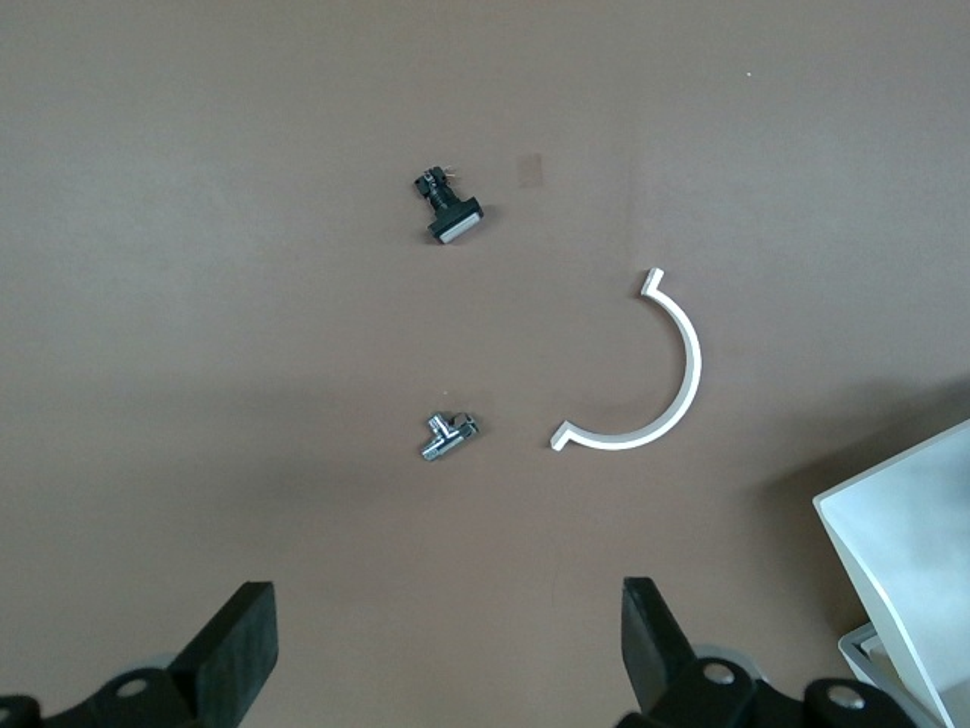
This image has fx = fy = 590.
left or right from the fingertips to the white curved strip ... right
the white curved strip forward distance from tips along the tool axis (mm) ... 392
